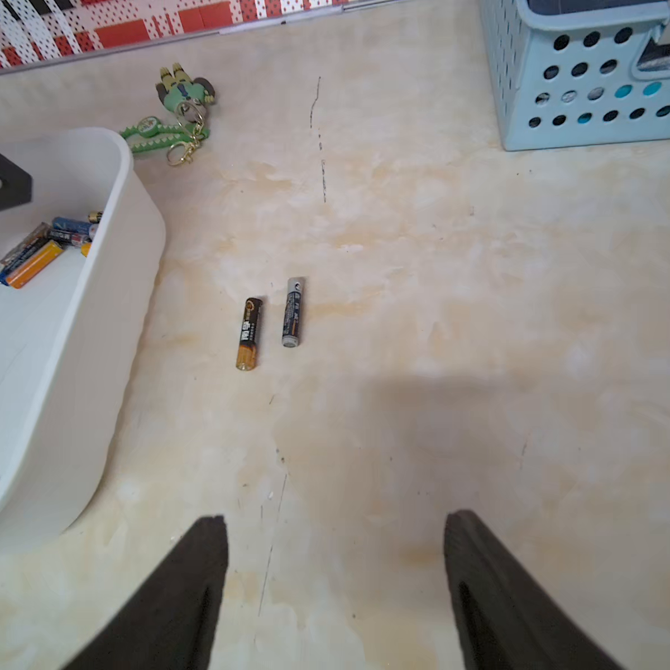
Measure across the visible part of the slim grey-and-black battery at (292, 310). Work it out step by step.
Actual size ≈ 4.4 cm
Endpoints: (289, 346), (296, 277)
Size in the image = √((296 − 289)² + (346 − 277)²) = 69 px
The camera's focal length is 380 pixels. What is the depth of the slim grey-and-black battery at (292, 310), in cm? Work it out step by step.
Depth = focal length × actual size ÷ size in the image = 380 × 4.4 ÷ 69 = 24.2 cm
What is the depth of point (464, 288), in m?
0.229
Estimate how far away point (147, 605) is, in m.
0.068
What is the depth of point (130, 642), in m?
0.061
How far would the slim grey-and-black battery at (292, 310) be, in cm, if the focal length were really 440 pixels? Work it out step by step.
Depth = focal length × actual size ÷ size in the image = 440 × 4.4 ÷ 69 = 28.1 cm
